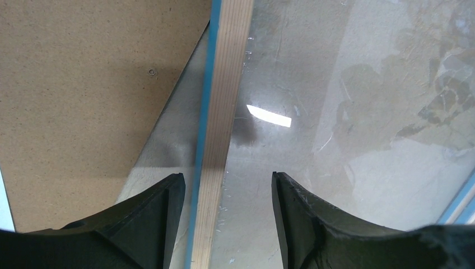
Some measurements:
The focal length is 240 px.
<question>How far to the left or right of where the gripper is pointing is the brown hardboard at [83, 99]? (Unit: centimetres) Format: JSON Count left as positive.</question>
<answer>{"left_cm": 7}</answer>
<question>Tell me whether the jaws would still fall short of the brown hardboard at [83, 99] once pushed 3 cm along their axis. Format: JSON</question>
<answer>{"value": false}</answer>
